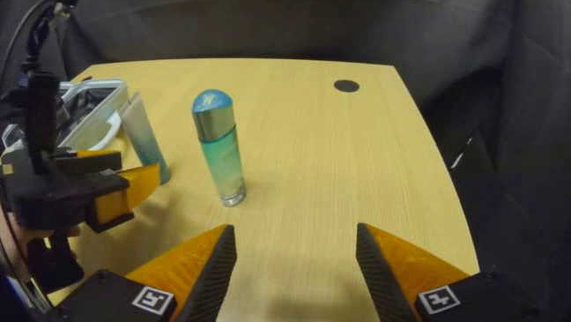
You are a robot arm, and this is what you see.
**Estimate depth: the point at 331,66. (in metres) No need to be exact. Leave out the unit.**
0.69

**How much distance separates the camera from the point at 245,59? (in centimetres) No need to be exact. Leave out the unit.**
75

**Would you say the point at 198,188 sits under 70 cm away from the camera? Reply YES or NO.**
YES

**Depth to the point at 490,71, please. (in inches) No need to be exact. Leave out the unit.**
26

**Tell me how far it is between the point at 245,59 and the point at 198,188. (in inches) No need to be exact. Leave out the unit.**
20

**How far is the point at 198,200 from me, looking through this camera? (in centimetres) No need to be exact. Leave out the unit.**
38

